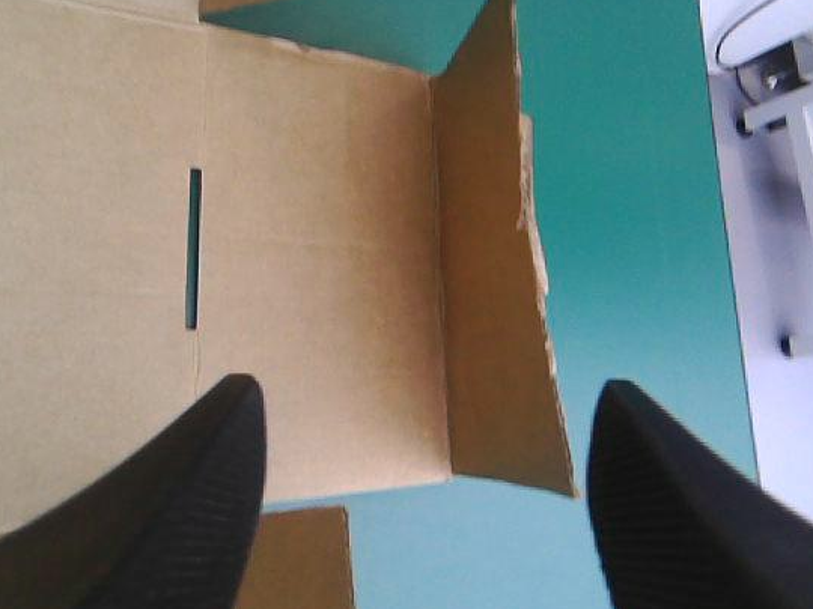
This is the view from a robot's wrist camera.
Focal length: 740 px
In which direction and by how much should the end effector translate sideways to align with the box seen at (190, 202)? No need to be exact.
8 centimeters left
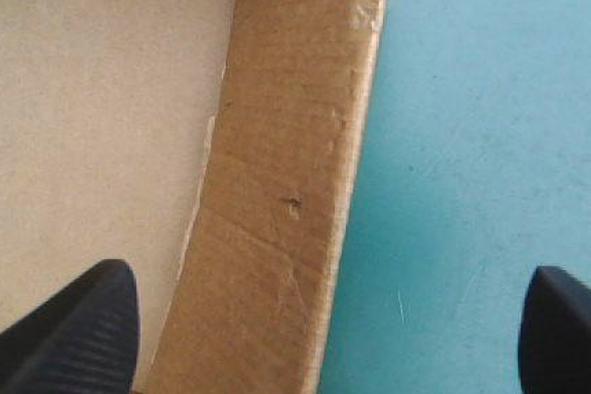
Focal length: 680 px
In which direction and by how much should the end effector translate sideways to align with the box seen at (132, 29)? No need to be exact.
8 centimeters left
